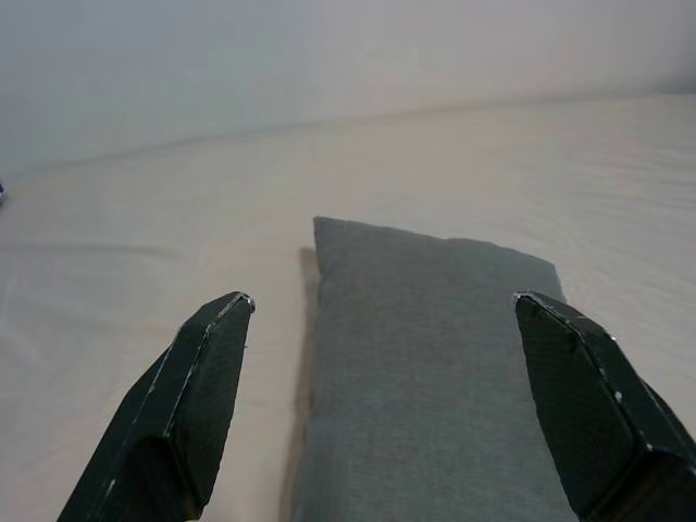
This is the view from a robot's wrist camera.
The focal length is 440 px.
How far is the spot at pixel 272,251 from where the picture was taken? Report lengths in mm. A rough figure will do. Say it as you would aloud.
five hundred eighty-three millimetres
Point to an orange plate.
not in frame
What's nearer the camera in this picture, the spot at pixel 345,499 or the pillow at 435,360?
the spot at pixel 345,499
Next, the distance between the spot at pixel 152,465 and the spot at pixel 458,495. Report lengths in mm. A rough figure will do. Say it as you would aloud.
two hundred sixty-four millimetres
